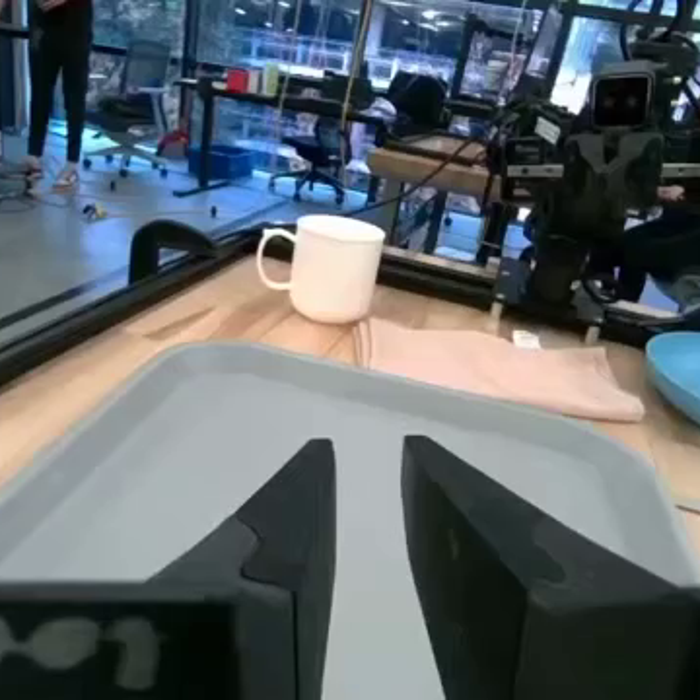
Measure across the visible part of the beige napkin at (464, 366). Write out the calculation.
True span ≈ 24.8 cm
Opposite edges: (356, 353), (616, 385)
Apparent span = √((616 − 356)² + (385 − 353)²) = 262 px
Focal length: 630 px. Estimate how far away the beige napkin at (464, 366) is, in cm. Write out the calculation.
Distance from the camera = focal length × true span ÷ apparent span = 630 × 24.8 ÷ 262 = 59.6 cm
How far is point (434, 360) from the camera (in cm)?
56.6
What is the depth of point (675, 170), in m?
0.511
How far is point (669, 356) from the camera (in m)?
0.631
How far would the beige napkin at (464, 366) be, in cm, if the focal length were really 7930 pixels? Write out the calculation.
Distance from the camera = focal length × true span ÷ apparent span = 7930 × 24.8 ÷ 262 = 750.6 cm
